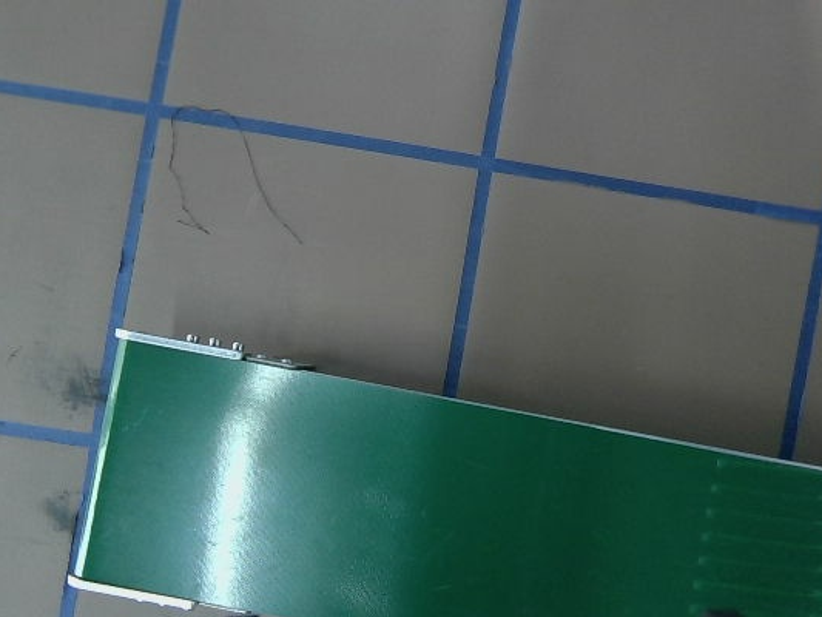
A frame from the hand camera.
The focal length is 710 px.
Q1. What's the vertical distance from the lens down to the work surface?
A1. approximately 506 mm

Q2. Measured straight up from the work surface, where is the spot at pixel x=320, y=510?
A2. approximately 70 mm

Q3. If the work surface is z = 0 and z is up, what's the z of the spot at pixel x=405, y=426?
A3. approximately 70 mm

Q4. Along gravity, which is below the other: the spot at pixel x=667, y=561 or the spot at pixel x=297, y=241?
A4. the spot at pixel x=297, y=241

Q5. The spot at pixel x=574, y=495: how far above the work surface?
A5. approximately 72 mm

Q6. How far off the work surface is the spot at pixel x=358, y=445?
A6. approximately 70 mm

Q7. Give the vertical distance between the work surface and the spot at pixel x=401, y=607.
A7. approximately 71 mm

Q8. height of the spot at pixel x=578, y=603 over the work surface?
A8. approximately 73 mm

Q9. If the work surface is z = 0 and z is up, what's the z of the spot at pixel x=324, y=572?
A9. approximately 71 mm

